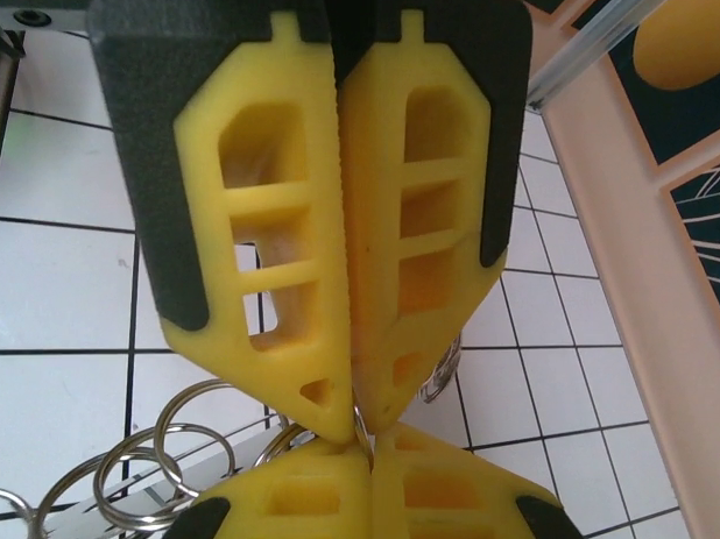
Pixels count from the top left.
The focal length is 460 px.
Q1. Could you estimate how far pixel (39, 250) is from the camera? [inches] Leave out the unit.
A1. 13.2

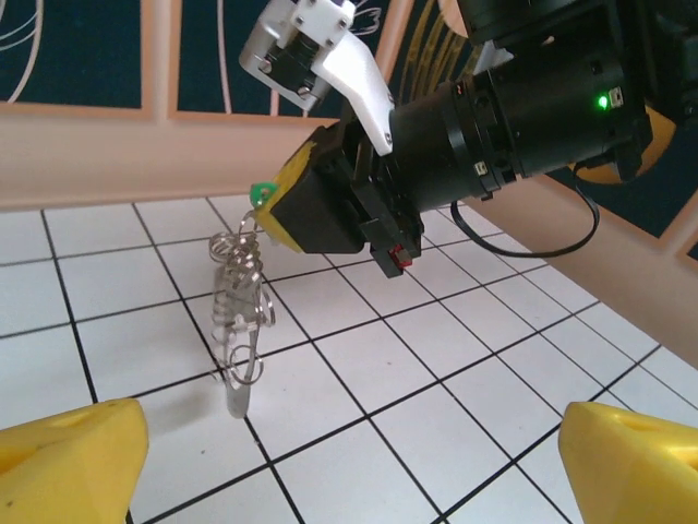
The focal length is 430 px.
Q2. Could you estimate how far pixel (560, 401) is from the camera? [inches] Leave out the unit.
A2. 18.7

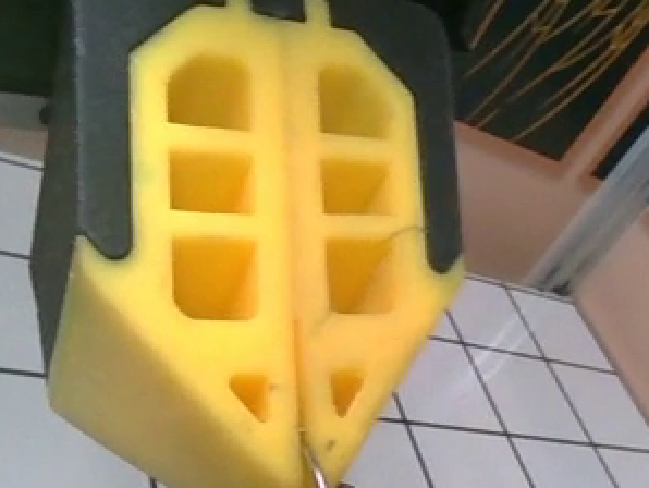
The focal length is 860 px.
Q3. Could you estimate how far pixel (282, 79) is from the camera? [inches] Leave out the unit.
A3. 4.5

